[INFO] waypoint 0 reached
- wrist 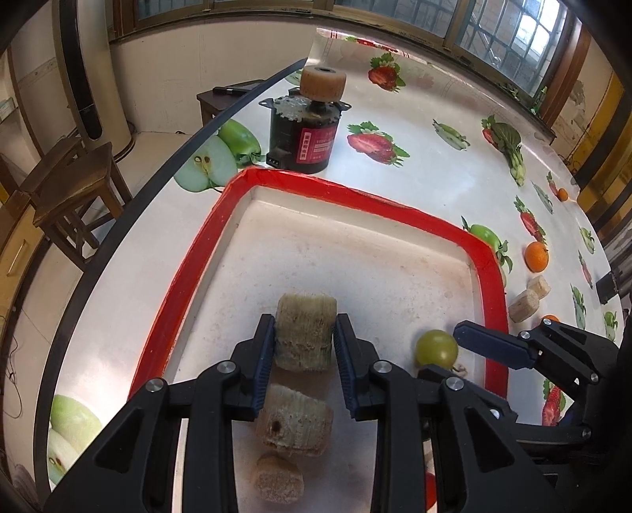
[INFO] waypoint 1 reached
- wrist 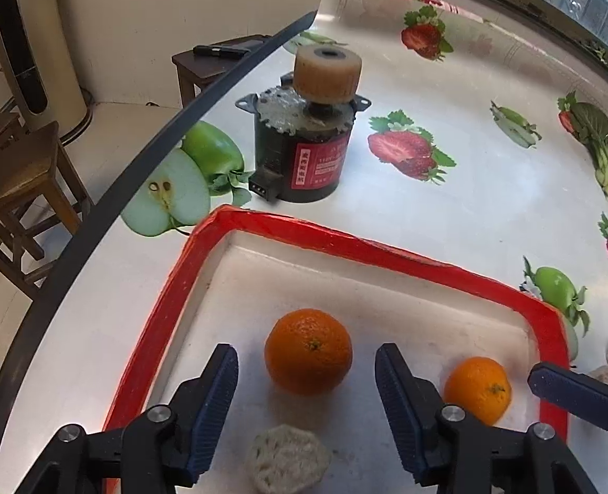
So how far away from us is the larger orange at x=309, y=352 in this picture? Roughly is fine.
12 cm.
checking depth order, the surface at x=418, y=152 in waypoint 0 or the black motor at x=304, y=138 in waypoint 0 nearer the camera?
The black motor at x=304, y=138 in waypoint 0.
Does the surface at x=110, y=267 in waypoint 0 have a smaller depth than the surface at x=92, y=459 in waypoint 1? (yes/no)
No.
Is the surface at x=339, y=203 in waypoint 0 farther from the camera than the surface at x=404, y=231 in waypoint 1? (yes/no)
No.
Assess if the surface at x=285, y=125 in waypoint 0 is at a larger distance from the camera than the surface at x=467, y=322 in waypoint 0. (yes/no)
Yes.
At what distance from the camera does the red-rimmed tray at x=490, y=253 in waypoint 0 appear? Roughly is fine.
15 cm.
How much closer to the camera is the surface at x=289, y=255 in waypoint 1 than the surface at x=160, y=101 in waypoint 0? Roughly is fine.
102 cm.
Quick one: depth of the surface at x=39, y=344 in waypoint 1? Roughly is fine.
12 cm.
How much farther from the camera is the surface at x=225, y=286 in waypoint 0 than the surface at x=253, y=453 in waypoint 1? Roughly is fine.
5 cm.
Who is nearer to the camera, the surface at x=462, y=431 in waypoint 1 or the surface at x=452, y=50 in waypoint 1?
The surface at x=462, y=431 in waypoint 1.
